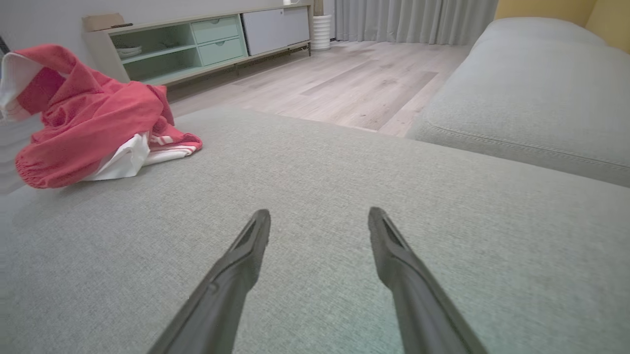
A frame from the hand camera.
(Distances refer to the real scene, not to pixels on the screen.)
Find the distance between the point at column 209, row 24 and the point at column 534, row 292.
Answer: 2296 millimeters.
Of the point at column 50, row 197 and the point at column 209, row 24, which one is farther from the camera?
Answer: The point at column 209, row 24.
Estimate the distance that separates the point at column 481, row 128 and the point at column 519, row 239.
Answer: 317 millimeters.
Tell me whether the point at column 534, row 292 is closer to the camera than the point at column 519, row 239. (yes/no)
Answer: Yes.
